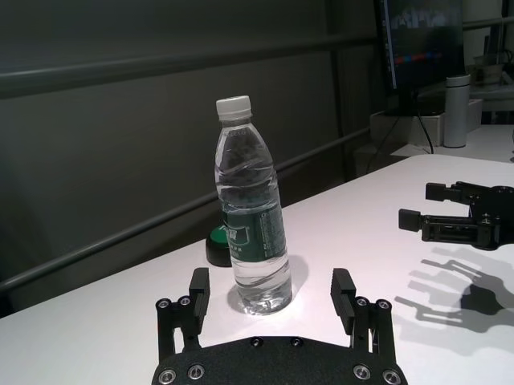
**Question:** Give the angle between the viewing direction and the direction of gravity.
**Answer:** Approximately 71 deg.

